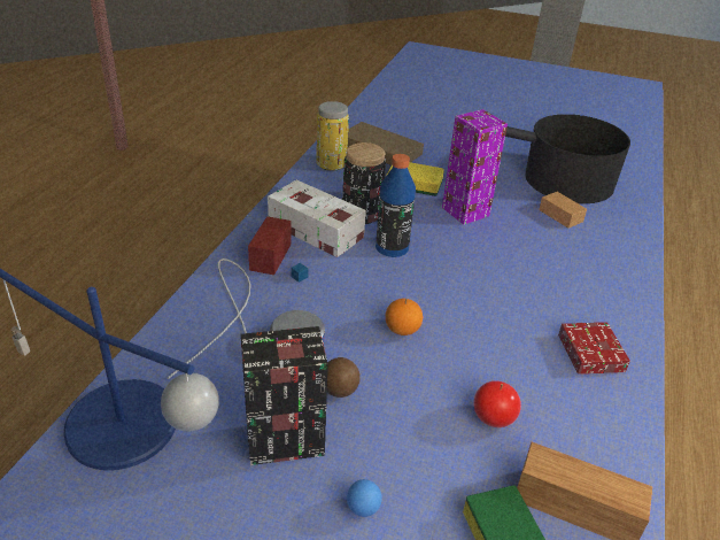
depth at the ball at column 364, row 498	0.82 metres
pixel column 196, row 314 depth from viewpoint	1.11 metres
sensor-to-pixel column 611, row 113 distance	1.83 metres
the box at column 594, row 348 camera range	1.06 metres
